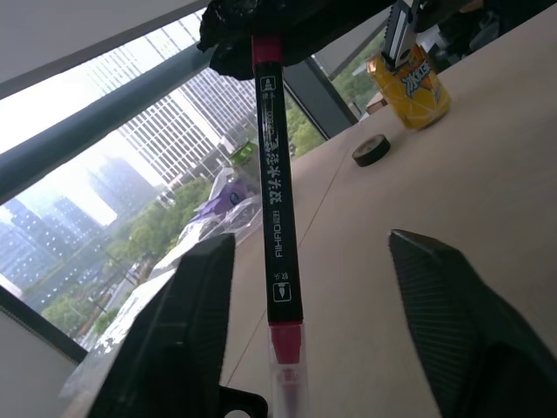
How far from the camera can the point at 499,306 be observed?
0.07 metres

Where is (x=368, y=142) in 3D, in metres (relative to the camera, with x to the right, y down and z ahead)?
(0.123, -0.094, 0.472)

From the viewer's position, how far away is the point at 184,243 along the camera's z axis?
0.57 m

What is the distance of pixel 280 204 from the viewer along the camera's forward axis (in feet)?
0.39

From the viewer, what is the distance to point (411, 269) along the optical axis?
9.4 cm

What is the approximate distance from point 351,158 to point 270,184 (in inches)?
17.24

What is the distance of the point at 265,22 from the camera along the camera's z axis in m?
0.14

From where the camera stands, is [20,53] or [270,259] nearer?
[270,259]

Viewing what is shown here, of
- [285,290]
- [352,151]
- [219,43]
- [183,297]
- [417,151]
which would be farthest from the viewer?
[352,151]

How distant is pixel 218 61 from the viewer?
16.9 centimetres

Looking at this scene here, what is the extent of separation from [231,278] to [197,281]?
0.03 metres

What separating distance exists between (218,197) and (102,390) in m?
0.60

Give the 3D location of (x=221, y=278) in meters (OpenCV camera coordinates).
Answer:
(-0.013, 0.016, 0.082)

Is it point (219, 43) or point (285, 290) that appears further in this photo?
point (219, 43)

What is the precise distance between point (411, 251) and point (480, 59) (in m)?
0.48

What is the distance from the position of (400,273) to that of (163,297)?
0.07 metres

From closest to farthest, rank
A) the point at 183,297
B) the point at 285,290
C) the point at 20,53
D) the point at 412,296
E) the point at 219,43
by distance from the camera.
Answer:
the point at 183,297 → the point at 412,296 → the point at 285,290 → the point at 219,43 → the point at 20,53

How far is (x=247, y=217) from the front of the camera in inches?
23.10

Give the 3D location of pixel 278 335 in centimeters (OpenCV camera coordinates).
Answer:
(0.0, 4.3, 11.9)

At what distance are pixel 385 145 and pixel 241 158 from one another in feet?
0.98

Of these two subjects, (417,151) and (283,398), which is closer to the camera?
(283,398)

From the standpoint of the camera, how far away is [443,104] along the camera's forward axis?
1.334 ft

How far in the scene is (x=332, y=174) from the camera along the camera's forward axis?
0.55 m
